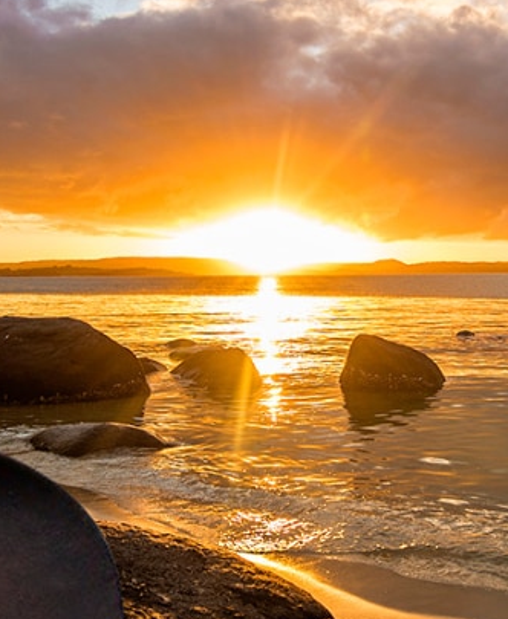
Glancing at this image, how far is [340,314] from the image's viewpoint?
50.6 meters

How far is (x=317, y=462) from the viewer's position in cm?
979

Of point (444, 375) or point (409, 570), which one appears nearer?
point (409, 570)

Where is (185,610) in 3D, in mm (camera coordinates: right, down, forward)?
(-244, 1093, 2832)

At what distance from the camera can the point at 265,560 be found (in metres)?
6.07

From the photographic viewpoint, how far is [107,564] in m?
2.10

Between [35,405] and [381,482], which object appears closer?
[381,482]

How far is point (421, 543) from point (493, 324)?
34.8 meters

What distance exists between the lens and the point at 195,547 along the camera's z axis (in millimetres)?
3392

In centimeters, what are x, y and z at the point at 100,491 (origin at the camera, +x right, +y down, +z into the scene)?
(-161, 190, 810)

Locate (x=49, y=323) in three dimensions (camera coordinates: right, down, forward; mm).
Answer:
(-4128, 264, 15308)

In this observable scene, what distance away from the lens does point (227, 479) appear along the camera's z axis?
29.1 feet

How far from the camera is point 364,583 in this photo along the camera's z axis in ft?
18.0

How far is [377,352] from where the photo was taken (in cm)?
1659

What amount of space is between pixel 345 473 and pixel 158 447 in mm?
2694

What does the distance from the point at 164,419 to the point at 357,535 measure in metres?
6.54

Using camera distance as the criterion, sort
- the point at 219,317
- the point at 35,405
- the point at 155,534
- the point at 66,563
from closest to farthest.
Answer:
the point at 66,563 → the point at 155,534 → the point at 35,405 → the point at 219,317

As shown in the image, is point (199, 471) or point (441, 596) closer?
point (441, 596)

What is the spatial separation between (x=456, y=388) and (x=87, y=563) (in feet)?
50.0

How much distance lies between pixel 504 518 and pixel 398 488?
142cm

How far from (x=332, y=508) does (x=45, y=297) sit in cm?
6944

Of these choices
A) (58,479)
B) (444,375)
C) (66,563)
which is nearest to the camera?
(66,563)

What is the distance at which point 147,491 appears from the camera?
325 inches
